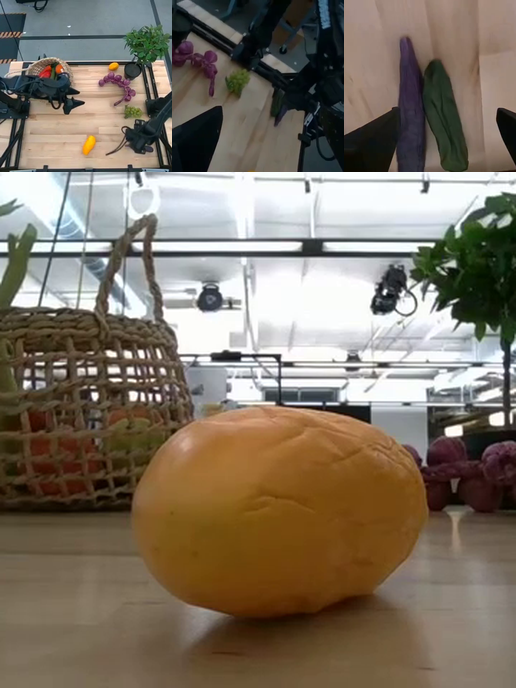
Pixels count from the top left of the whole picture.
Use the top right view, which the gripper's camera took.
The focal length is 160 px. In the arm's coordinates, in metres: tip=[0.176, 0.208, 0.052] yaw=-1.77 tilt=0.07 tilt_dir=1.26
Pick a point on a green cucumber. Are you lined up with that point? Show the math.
Green cucumber: pixel (442, 114)
Spot straight below the gripper: (450, 85)
Error right in the picture ≈ -0.007 m
Error up in the picture ≈ -0.030 m
Picture right, in the arm's axes = (cos(yaw), sin(yaw)) = (cos(-1.77), sin(-1.77)) = (-0.198, -0.980)
Picture up, in the arm's axes = (-sin(yaw), cos(yaw)) = (0.980, -0.198)
Move = error right × picture right + error up × picture up = -0.007 × (-0.198, -0.980) + (-0.030) × (0.980, -0.198) = (-0.028, 0.013) m
Goal = tip + move = (0.176, 0.208) + (-0.028, 0.013) = (0.148, 0.221) m
Distance to move = √((-0.028)² + 0.013²) = 0.031 m
Lined up (within 0.02 m)? 0.031 ≥ 0.02, so no
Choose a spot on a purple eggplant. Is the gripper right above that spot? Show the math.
Purple eggplant: pixel (410, 105)
Spot straight below the gripper: (450, 85)
Error right in the picture ≈ -0.040 m
Error up in the picture ≈ -0.017 m
Picture right, in the arm's axes = (cos(yaw), sin(yaw)) = (cos(-1.77), sin(-1.77)) = (-0.198, -0.980)
Picture up, in the arm's axes = (-sin(yaw), cos(yaw)) = (0.980, -0.198)
Move = error right × picture right + error up × picture up = -0.040 × (-0.198, -0.980) + (-0.017) × (0.980, -0.198) = (-0.009, 0.043) m
Goal = tip + move = (0.176, 0.208) + (-0.009, 0.043) = (0.167, 0.251) m
Distance to move = √((-0.009)² + 0.043²) = 0.044 m
Lined up (within 0.02 m)? 0.044 ≥ 0.02, so no
